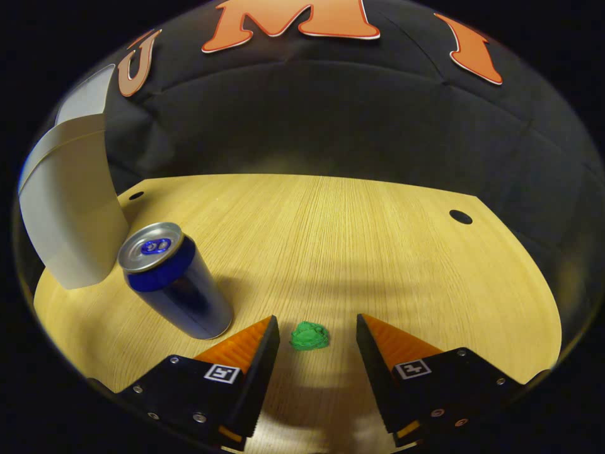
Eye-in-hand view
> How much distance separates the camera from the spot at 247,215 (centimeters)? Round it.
32 cm, roughly.
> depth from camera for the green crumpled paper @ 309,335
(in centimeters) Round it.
Close to 14 cm.
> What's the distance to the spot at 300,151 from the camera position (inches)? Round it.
16 in from the camera.
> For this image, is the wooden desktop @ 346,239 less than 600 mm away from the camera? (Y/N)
Y
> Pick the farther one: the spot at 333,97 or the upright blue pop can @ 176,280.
It's the spot at 333,97.
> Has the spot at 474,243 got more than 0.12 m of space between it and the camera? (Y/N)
Y
